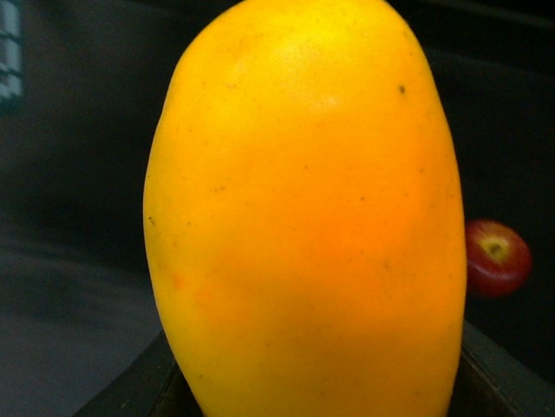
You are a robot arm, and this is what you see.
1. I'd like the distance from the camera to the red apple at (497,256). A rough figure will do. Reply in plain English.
The red apple at (497,256) sits 13 inches from the camera.
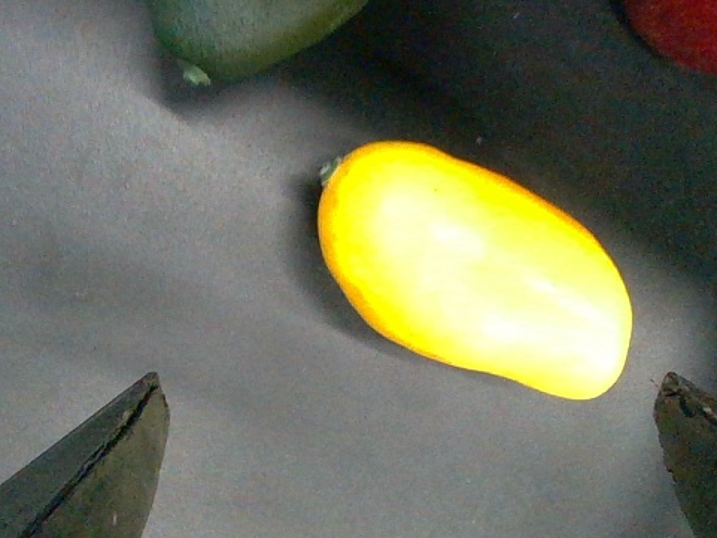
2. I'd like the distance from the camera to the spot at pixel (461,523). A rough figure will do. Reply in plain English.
The spot at pixel (461,523) sits 9 inches from the camera.
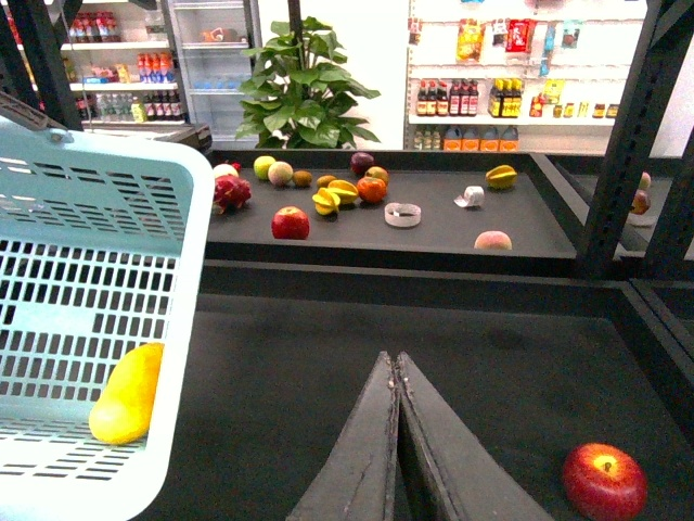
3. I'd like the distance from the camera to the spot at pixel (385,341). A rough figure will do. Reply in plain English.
The spot at pixel (385,341) sits 29 inches from the camera.
